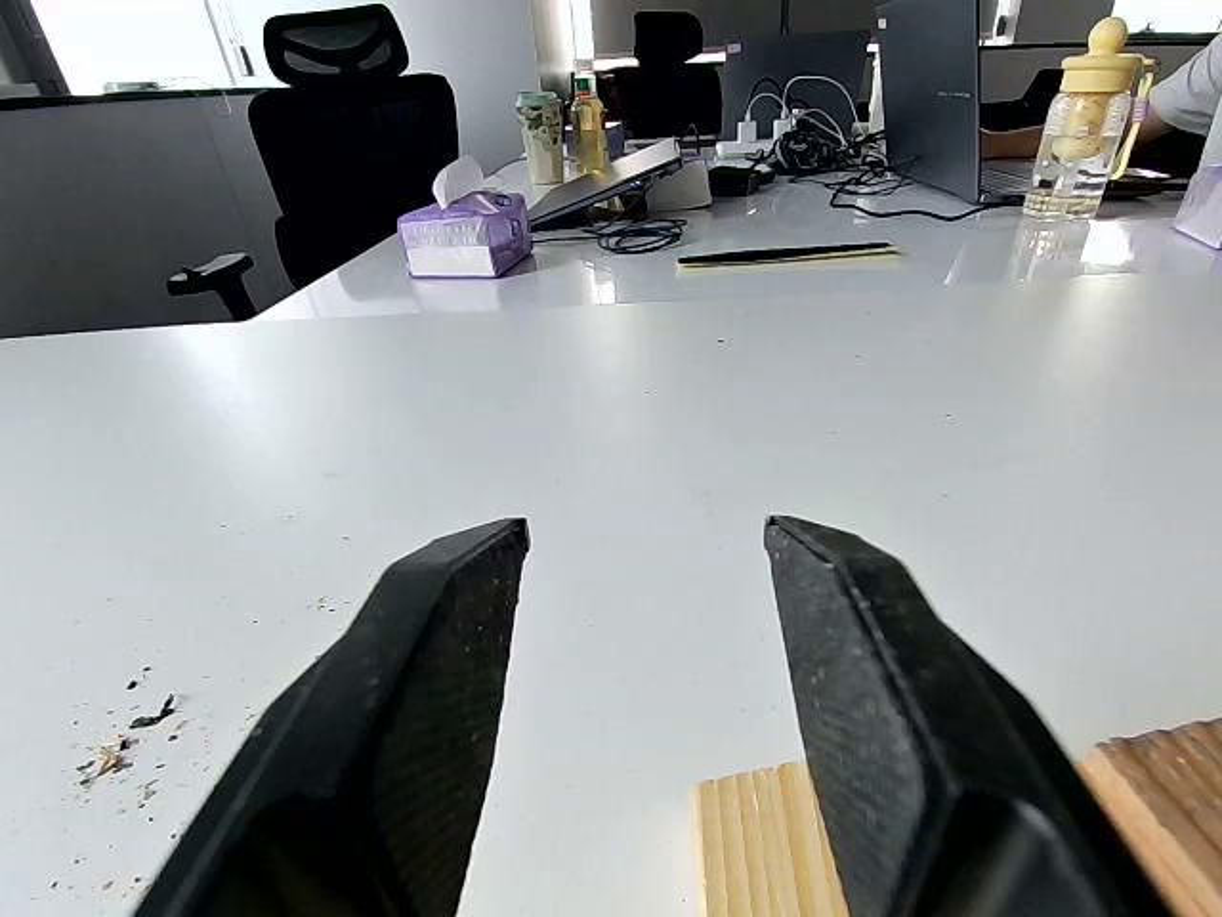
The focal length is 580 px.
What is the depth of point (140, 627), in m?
0.230
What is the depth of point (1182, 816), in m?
0.121
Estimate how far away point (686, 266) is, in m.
0.643
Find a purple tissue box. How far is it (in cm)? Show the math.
Location: (463, 234)
Edges: (400, 234), (529, 234)
Size in pixels = 529 - 400 = 129 px
Physical size ≈ 14.4 cm
Distance from the camera = focal length * physical size / size in pixels = 580 * 14.4 / 129 = 64.7 cm
